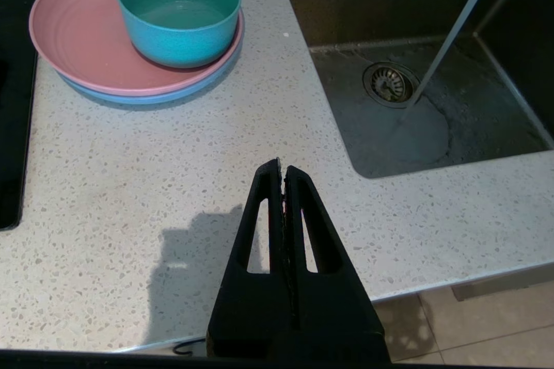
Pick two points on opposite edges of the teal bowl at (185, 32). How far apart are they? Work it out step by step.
Physical size ≈ 9.6 cm
Edges: (128, 32), (234, 32)
Apparent size = 234 - 128 = 106 px
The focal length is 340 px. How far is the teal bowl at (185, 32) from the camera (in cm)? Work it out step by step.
Distance from the camera = focal length * physical size / apparent size = 340 * 9.6 / 106 = 30.8 cm
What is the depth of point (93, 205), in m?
0.28
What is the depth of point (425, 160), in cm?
58.7
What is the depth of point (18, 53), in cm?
34.5
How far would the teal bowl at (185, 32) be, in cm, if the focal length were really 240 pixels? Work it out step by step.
Distance from the camera = focal length * physical size / apparent size = 240 * 9.6 / 106 = 21.7 cm
